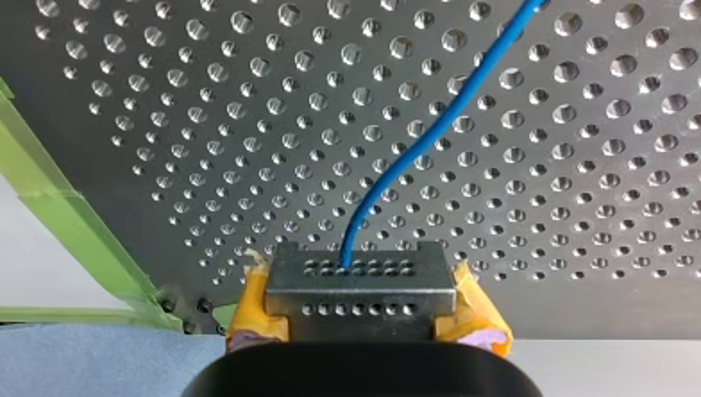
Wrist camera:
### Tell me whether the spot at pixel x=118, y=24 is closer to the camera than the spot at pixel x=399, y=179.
Yep

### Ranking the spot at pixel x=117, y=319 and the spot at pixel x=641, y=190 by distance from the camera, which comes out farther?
The spot at pixel x=117, y=319

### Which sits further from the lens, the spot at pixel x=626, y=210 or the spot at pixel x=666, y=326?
The spot at pixel x=666, y=326

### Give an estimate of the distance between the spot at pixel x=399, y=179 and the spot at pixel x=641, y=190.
0.111m

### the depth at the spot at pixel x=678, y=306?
0.306m

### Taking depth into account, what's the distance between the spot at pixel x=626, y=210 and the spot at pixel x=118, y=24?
0.244m

